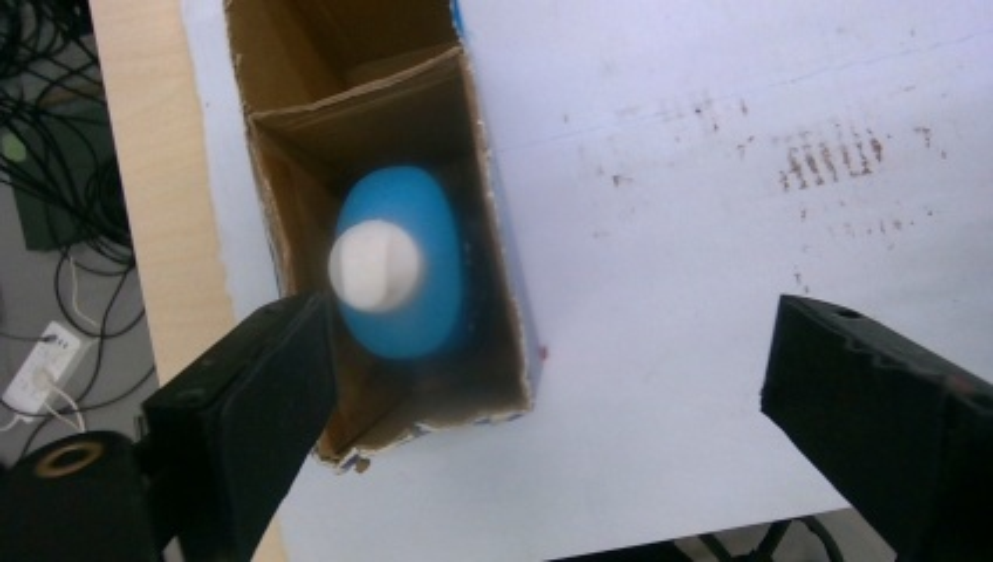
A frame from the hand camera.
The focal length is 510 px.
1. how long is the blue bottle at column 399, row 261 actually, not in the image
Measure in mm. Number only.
84
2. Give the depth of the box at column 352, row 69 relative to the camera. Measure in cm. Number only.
37.5
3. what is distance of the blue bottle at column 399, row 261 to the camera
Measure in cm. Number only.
18.0
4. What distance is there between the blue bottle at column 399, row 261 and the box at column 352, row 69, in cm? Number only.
25.7
